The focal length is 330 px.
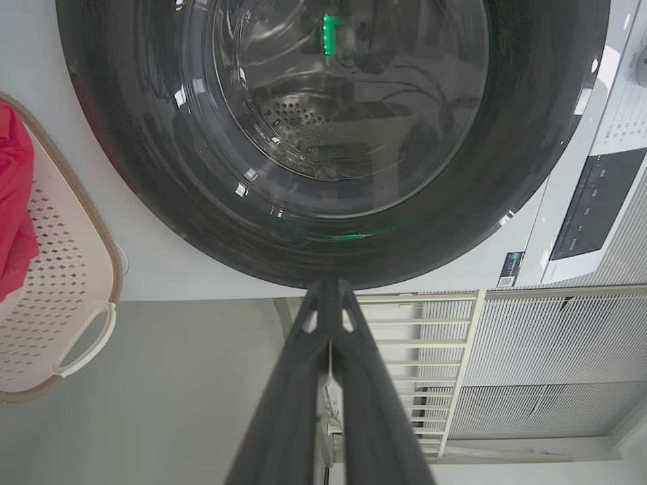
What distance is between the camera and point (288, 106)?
0.359m

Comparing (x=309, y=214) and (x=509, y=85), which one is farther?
(x=309, y=214)

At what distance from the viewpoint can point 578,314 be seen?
1.554 meters

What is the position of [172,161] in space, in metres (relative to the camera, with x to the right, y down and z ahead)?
(-0.157, -0.084, 0.341)

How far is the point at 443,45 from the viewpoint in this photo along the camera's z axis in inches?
11.69

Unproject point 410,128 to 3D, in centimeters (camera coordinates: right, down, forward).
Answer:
(9.4, -12.3, 35.3)

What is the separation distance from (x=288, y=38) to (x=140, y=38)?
0.135 metres

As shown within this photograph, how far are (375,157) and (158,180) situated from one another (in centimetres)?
23.7

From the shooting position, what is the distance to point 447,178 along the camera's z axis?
0.356 meters

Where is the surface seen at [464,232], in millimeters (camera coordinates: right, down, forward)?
(155, -10, 362)

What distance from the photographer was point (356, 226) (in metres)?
0.396

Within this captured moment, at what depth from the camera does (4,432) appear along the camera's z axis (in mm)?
426

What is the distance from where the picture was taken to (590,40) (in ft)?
0.754

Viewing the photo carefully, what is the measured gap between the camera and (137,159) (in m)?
0.329

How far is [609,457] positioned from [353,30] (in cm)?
302.9

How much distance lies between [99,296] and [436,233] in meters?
0.419

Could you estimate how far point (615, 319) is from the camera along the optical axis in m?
1.557

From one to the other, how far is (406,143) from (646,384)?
2517mm

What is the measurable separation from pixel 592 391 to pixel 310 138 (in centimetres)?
242.6

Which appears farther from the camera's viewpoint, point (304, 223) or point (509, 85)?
point (304, 223)
